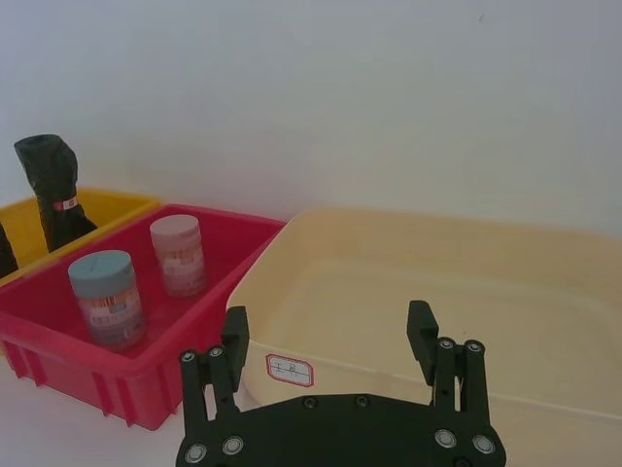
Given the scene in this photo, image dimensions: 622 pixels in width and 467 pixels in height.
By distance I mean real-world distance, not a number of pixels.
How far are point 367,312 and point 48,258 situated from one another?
0.321m

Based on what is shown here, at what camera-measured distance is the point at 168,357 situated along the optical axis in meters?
0.261

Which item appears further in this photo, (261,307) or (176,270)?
(176,270)

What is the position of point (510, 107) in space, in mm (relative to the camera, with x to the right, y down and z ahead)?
(185, -118, 355)

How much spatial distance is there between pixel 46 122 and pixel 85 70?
0.116m

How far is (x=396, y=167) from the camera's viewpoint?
16.53 inches

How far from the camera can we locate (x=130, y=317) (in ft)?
1.115

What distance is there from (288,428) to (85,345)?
0.696 ft

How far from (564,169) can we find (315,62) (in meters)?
0.268

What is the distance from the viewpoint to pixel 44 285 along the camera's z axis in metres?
0.344

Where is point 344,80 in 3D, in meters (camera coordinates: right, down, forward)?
(0.033, -0.158, 0.394)

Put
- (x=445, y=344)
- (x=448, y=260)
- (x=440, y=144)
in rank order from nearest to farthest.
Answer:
1. (x=445, y=344)
2. (x=440, y=144)
3. (x=448, y=260)

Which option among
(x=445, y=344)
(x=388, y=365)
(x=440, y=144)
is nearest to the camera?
(x=445, y=344)

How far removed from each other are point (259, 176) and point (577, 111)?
0.339 m

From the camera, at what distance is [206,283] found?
0.438m

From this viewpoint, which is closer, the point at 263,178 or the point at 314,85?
the point at 314,85

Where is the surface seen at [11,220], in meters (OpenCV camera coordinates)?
(-0.391, -0.017, 0.490)

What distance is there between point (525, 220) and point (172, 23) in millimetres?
442

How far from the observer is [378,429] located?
0.340 feet

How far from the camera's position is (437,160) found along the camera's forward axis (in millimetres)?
401

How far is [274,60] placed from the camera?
409mm

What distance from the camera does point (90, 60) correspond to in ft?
1.571
